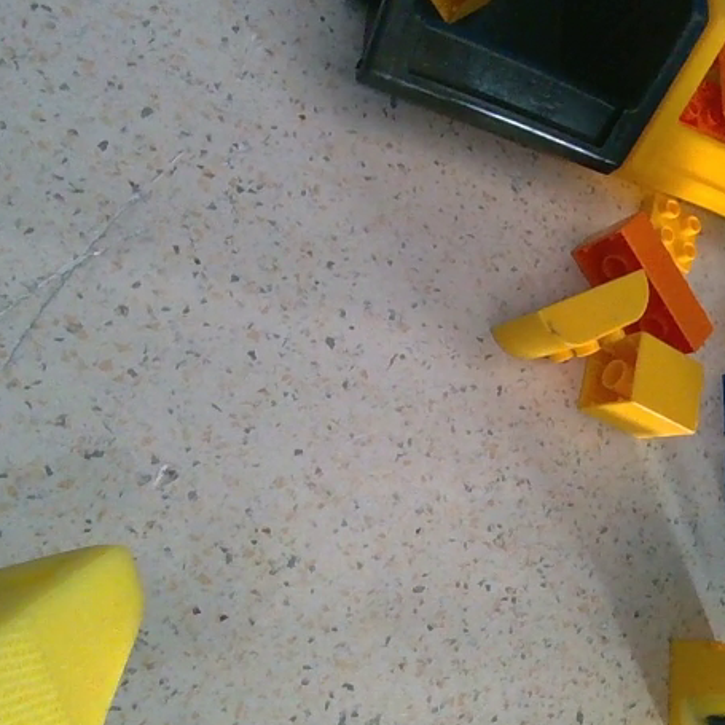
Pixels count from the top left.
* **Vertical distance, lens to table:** 0.21 meters
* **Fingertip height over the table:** 0.12 meters
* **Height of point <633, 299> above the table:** 0.03 meters
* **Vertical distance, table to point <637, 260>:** 0.03 meters
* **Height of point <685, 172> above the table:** 0.04 meters
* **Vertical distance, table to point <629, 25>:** 0.05 meters
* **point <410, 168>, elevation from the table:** 0.00 meters
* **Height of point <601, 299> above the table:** 0.03 meters
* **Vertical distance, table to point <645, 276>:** 0.03 meters
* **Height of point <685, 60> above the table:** 0.07 meters
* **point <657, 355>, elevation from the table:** 0.03 meters
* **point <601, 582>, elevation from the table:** 0.00 meters
